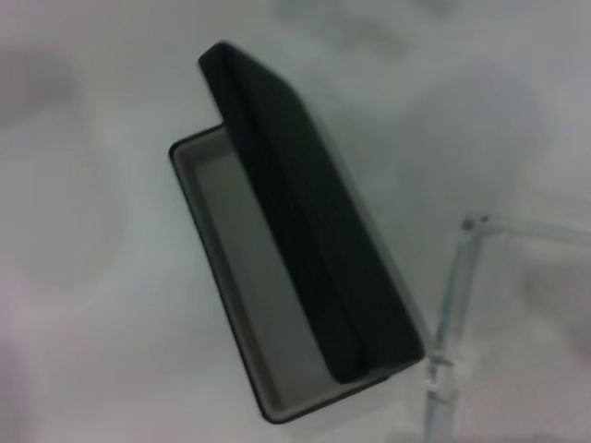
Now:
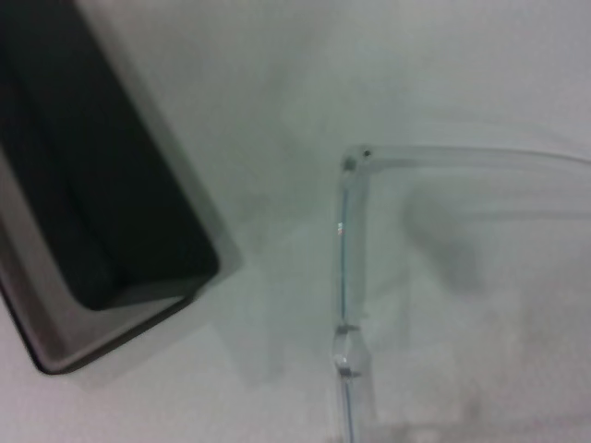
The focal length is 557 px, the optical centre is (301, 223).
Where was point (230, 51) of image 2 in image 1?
[433, 159]
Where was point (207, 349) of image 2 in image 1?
[397, 420]
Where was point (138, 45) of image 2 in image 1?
[354, 149]
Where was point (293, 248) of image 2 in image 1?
[481, 341]
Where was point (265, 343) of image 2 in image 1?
[451, 425]
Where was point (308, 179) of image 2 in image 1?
[499, 279]
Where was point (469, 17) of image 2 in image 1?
out of view
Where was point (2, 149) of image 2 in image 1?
[277, 242]
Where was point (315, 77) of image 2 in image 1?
[510, 188]
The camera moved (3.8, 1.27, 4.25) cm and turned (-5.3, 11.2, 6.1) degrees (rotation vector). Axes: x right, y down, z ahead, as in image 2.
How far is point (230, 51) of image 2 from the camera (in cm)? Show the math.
In image 1: (433, 159)
Lens distortion: small
Without the rotation = (433, 159) rotated by (5.3, -11.2, -6.1) degrees = (313, 100)
Parallax in x = 313 − 230 = 83 px
Pixels from centre = 313 − 301 = 12 px
Depth = (focal length × move right − pixels from centre × move ahead) ÷ parallax = (557 × 3.8 − 12 × 4.25) ÷ 83 = (2116.6 − 51) ÷ 83 = 2065.6 ÷ 83 = 24.9 cm
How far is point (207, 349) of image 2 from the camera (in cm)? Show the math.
In image 1: (397, 420)
Lens distortion: small
Without the rotation = (397, 420) rotated by (5.3, -11.2, -6.1) degrees = (303, 356)
Parallax in x = 303 − 207 = 96 px
Pixels from centre = 303 − 301 = 2 px
Depth = (focal length × move right − pixels from centre × move ahead) ÷ parallax = (557 × 3.8 − 2 × 4.25) ÷ 96 = (2116.6 − 8.5) ÷ 96 = 2108.1 ÷ 96 = 22.0 cm
